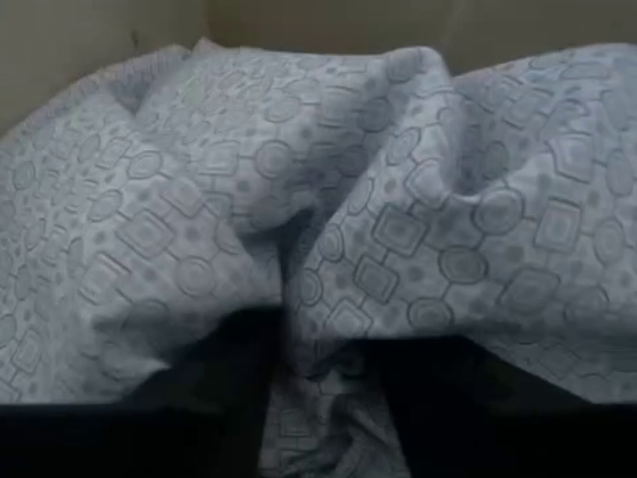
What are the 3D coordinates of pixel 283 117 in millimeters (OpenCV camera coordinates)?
(-7, -25, 87)

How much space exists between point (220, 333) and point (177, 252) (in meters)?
0.02

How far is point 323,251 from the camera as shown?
80mm

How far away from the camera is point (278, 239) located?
89 mm

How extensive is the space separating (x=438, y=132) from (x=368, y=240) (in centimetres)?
2.3

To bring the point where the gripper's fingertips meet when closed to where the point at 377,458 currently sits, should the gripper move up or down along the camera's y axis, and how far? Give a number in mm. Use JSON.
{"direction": "down", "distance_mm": 28}

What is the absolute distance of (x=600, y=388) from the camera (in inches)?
3.38

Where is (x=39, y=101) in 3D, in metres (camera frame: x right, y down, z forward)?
(-0.088, -0.043, 0.129)

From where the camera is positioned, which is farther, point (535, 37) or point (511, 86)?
point (535, 37)

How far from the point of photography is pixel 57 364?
0.07 m

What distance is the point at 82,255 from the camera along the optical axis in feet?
0.25

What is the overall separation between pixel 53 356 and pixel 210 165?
0.153 feet

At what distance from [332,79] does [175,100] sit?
0.141ft

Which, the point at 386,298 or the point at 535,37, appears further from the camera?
the point at 535,37

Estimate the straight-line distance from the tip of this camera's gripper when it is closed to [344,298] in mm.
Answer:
33

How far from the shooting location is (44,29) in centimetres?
12.6

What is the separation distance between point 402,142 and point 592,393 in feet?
0.20

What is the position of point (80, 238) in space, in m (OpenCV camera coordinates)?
(-0.046, 0.000, 0.079)

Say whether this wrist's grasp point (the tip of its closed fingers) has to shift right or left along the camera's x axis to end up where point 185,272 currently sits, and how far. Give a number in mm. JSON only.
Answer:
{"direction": "left", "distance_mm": 26}

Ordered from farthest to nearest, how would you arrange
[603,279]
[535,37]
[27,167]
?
[535,37] → [27,167] → [603,279]

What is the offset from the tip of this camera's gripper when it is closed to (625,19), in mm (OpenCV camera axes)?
(123, -109, 74)

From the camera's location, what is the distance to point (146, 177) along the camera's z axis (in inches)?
3.23

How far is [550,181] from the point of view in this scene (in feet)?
0.25

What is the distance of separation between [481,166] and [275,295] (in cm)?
4.8

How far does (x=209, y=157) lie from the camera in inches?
3.41

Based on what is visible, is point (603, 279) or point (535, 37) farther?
point (535, 37)

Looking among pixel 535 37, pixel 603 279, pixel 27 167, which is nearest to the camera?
pixel 603 279
